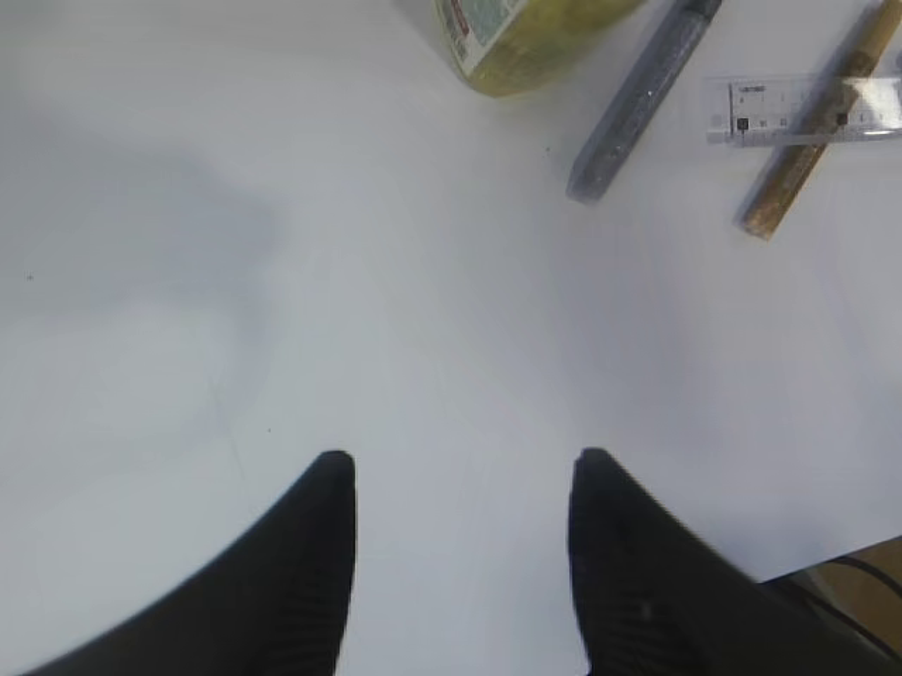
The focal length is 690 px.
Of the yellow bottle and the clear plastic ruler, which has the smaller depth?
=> the yellow bottle
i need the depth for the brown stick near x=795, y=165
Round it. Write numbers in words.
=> thirteen inches
